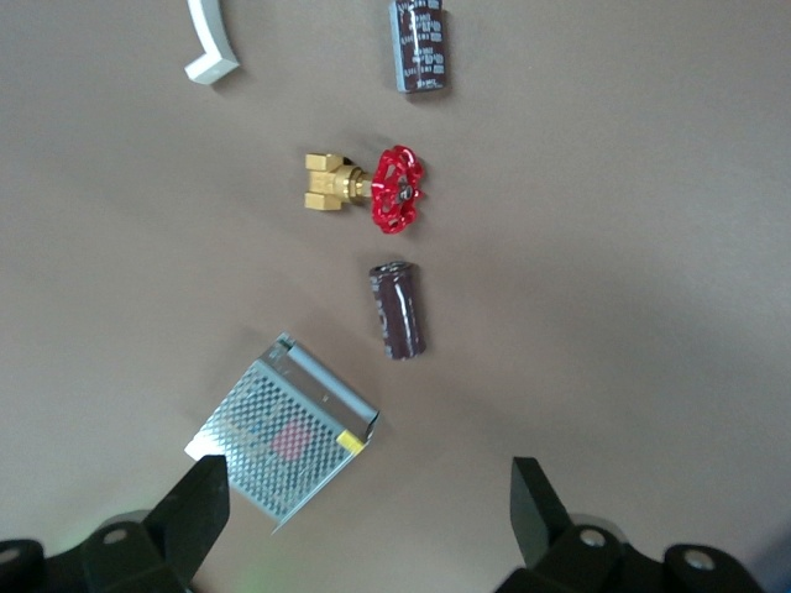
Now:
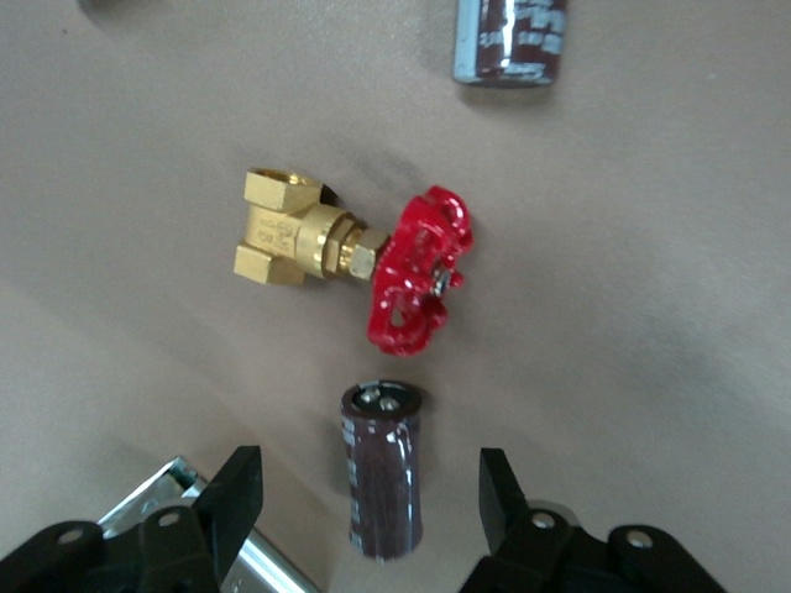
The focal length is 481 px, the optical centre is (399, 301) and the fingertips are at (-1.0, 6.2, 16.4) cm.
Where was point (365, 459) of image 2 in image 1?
[385, 295]
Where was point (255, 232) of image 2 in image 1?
[313, 184]
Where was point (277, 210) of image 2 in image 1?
[323, 171]
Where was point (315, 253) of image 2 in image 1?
[344, 189]
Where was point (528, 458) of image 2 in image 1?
[479, 297]
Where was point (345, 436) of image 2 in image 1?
[373, 290]
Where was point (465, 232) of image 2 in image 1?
[415, 166]
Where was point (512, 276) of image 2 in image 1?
[450, 189]
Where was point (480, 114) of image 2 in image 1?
[418, 106]
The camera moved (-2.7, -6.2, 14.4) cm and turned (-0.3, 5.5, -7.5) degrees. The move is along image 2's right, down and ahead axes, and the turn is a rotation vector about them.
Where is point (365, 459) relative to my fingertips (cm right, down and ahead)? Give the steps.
Same point in image 1: (385, 295)
Lens distortion: small
Corrected for the turn = (385, 295) rotated by (0.3, -5.5, 7.5) degrees = (340, 288)
Parallax in y = 288 - 459 = -171 px
Pixels from centre = 288 - 301 = -13 px
Depth = (focal length * move down - pixels from centre * move ahead) / parallax = (481 * (-6.2) - (-13) * 14.4) / (-171) = (-2982.2 - (-187.2)) / (-171) = -2795 / (-171) = 16.3 cm
Right of the camera = (x - centre x) * depth / focal length = (365 - 399) * 16.3 / 481 = -1.2 cm
Down from the camera = (y - centre y) * depth / focal length = (459 - 301) * 16.3 / 481 = 5.4 cm
Offset = (right, down, depth) - fingertips = (-1.2, 5.4, 16.3) - (-1.0, 6.2, 16.4) = (-0.2, -0.8, -0.1) cm
Would closing now pinch that exact spot? yes
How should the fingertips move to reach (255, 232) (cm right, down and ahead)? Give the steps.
Same point in image 1: (313, 184)
Lens distortion: small
Corrected for the turn = (313, 184) rotated by (0.3, -5.5, 7.5) degrees = (281, 165)
Parallax in y = 165 - 232 = -67 px
Pixels from centre = 165 - 301 = -136 px
Depth = (focal length * move down - pixels from centre * move ahead) / parallax = (481 * (-6.2) - (-136) * 14.4) / (-67) = (-2982.2 - (-1958.4)) / (-67) = -1023.8 / (-67) = 15.3 cm
Right of the camera = (x - centre x) * depth / focal length = (255 - 399) * 15.3 / 481 = -4.6 cm
Down from the camera = (y - centre y) * depth / focal length = (232 - 301) * 15.3 / 481 = -2.2 cm
Offset = (right, down, depth) - fingertips = (-4.6, -2.2, 15.3) - (-1.0, 6.2, 16.4) = (-3.6, -8.4, -1.1) cm
Would closing now pinch that exact spot? no
